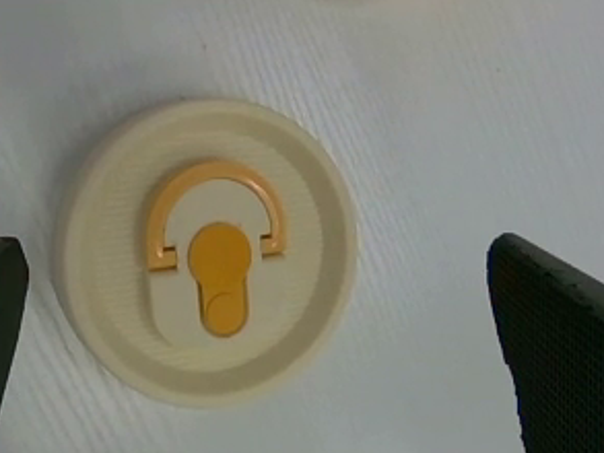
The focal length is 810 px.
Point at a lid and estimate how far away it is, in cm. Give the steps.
Location: (207, 225)
Edge pixels: (206, 101), (206, 404)
Size in the image = 404 - 101 = 303 px
Actual size ≈ 11.2 cm
Distance = focal length · actual size / size in the image = 810 · 11.2 / 303 = 29.9 cm
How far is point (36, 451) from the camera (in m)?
0.290
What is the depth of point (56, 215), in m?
0.291
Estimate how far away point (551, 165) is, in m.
0.373
